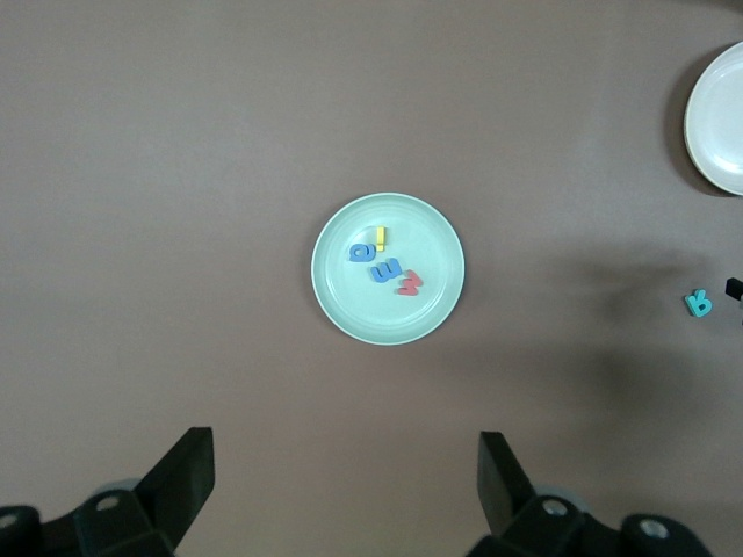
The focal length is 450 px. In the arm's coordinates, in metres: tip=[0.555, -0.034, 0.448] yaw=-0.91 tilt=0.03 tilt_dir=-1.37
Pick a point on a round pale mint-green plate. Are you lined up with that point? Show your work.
Round pale mint-green plate: at (367, 310)
Where the gripper would land: (358, 296)
Error right in the image: about 0.011 m
Error up in the image: about -0.020 m
Image right, in the arm's axes = (cos(yaw), sin(yaw)) = (cos(-0.91), sin(-0.91)) = (0.614, -0.790)
Image up, in the arm's axes = (-sin(yaw), cos(yaw)) = (0.790, 0.614)
Move = error right * image right + error up * image up = 0.011 * (0.614, -0.790) + (-0.020) * (0.790, 0.614) = (-0.009, -0.021) m
Goal = tip + move = (0.555, -0.034) + (-0.009, -0.021) = (0.546, -0.055) m
Length of the move = sqrt((-0.009)^2 + (-0.021)^2) = 0.023 m
Lined up (within 0.02 m)? 0.023 >= 0.02, so no
